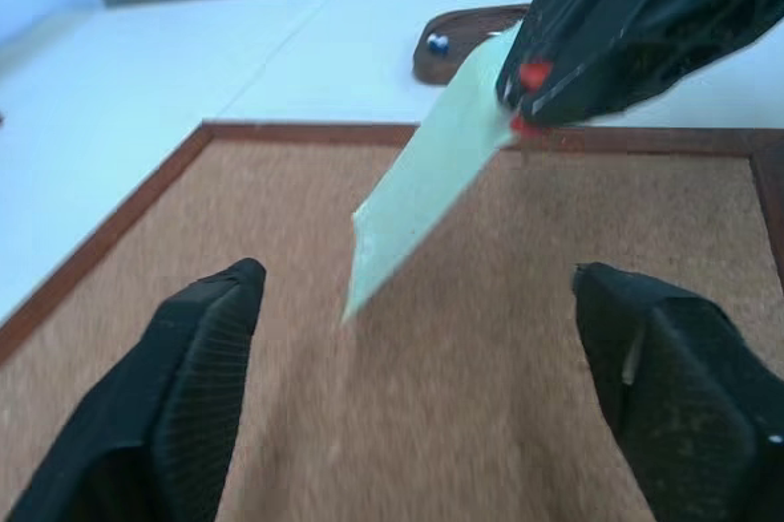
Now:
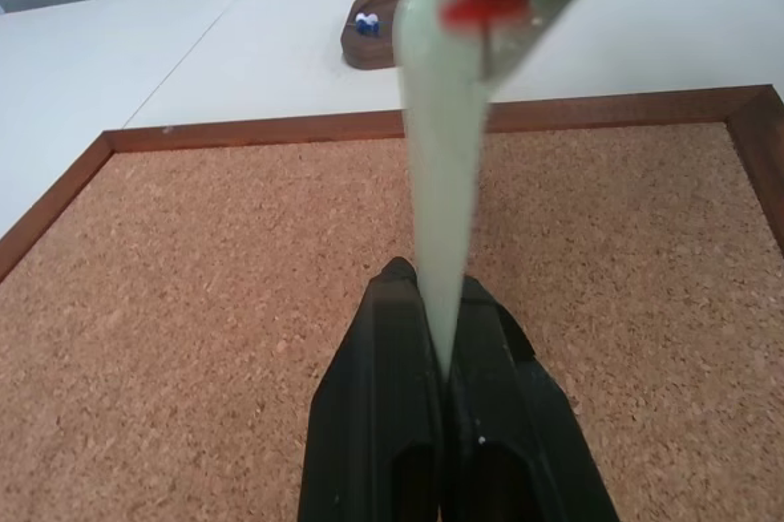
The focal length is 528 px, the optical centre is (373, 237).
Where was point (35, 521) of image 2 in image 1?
hidden
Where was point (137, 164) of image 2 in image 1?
[232, 150]
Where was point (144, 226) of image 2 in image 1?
[239, 203]
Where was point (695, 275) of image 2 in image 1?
[700, 282]
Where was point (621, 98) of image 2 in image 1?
[658, 131]
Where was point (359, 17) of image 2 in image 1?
[431, 38]
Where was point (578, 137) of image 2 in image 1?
[616, 161]
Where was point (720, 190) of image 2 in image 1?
[734, 216]
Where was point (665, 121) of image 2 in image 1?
[695, 153]
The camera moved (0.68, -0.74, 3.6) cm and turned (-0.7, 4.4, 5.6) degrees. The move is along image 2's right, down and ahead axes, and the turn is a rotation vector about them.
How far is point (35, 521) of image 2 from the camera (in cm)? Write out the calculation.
Match in image 1: hidden, so can't triangulate
Estimated depth ≈ 12.7 cm
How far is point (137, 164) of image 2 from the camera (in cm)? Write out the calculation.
Match in image 1: (232, 150)
Lens distortion: small
Without the rotation = (232, 150) rotated by (0.7, -4.4, -5.6) degrees = (179, 158)
Parallax in x = 179 − 137 = 42 px
Pixels from centre = 179 − 373 = -194 px
Depth = (focal length × move right − pixels from centre × move ahead) / parallax = (528 × 0.68 − (-194) × 3.6) / 42 = (359.04 − (-698.4)) / 42 = 1057.44 / 42 = 25.2 cm
